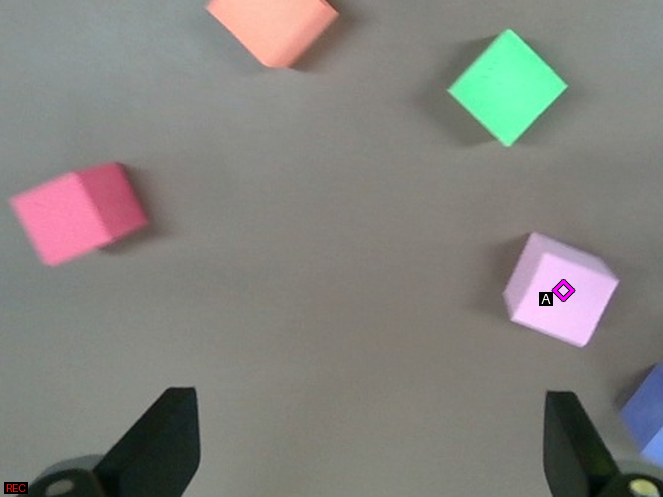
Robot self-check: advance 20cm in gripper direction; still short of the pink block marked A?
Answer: yes
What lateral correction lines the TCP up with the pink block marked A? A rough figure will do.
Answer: 13cm right
